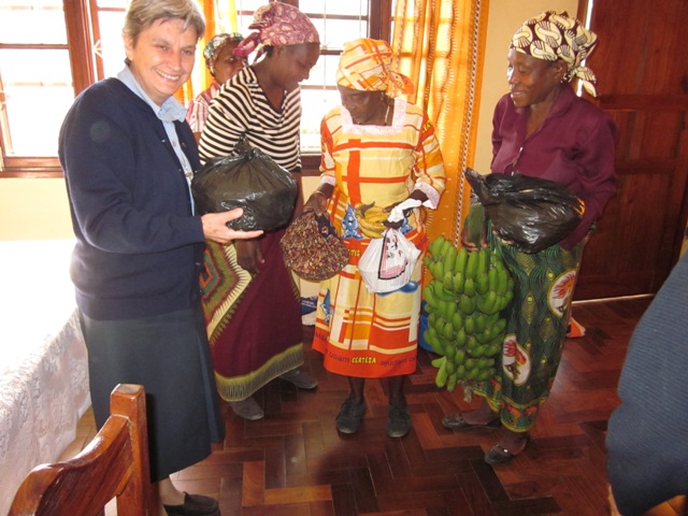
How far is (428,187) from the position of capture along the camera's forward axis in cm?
220

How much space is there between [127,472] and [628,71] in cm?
379

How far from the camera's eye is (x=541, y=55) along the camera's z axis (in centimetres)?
190

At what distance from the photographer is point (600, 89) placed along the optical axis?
347cm

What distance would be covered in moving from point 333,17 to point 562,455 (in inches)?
112

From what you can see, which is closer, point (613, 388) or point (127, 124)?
point (127, 124)

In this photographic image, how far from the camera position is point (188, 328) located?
1619 mm

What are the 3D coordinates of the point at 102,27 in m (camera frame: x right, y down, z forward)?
(-1.47, -1.40, 3.29)

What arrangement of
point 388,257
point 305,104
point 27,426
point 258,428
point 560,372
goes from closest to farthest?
point 27,426
point 388,257
point 258,428
point 560,372
point 305,104

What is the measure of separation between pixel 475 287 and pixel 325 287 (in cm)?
68

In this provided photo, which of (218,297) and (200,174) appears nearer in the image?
(200,174)

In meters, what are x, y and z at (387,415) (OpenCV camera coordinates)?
(0.21, 0.77, 2.64)

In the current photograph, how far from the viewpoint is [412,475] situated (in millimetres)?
2246

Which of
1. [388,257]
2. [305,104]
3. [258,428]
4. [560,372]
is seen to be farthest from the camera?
[305,104]

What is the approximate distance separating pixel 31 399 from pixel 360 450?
1445mm

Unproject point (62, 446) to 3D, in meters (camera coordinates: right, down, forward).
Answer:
(-0.82, 0.55, 1.57)

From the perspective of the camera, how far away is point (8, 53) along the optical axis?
10.8ft

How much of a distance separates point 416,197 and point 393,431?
109 cm

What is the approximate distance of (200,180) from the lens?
150 centimetres

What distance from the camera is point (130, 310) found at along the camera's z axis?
1477mm

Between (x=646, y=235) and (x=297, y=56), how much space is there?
10.0ft

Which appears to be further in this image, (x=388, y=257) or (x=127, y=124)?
(x=388, y=257)

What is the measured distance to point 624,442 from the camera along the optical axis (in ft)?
2.88
